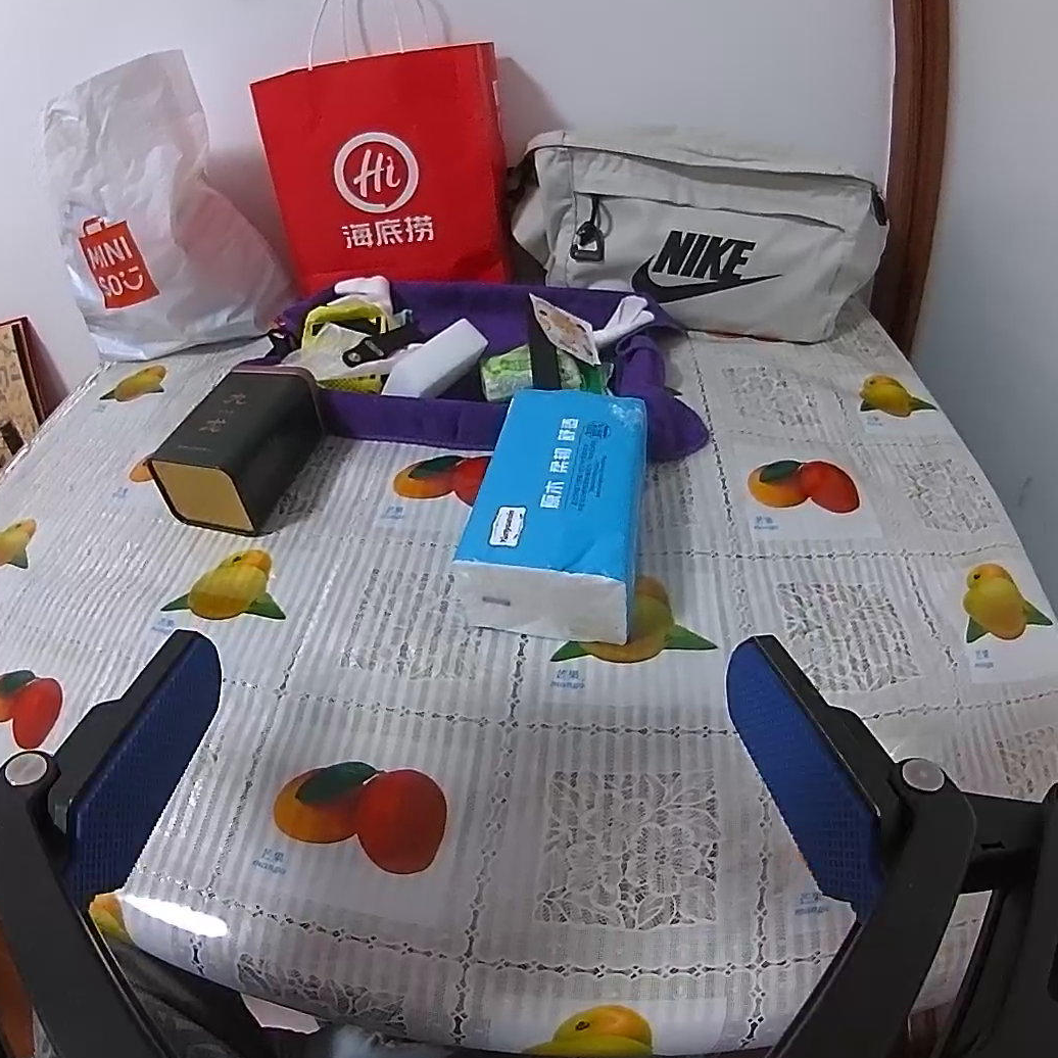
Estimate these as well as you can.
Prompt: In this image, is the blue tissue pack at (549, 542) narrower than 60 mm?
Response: no

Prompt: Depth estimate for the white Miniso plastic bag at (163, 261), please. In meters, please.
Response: approx. 0.547 m

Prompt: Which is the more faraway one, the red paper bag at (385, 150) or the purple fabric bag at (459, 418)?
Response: the red paper bag

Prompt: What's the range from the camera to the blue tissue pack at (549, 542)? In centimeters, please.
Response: approx. 30.7 cm

